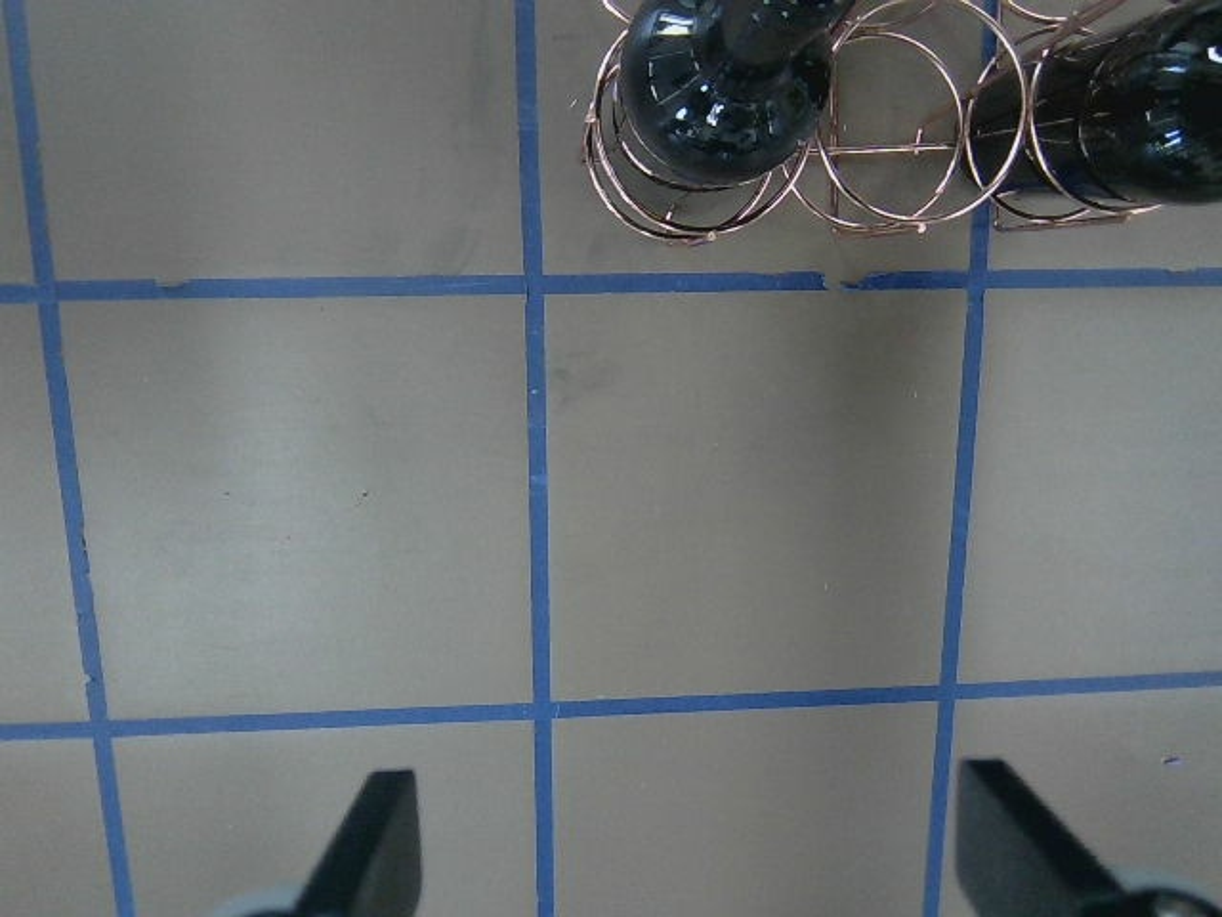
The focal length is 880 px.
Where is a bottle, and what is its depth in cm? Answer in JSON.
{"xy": [722, 77], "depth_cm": 26.5}
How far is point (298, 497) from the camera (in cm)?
47.0
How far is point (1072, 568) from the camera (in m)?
0.507
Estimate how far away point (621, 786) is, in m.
0.515
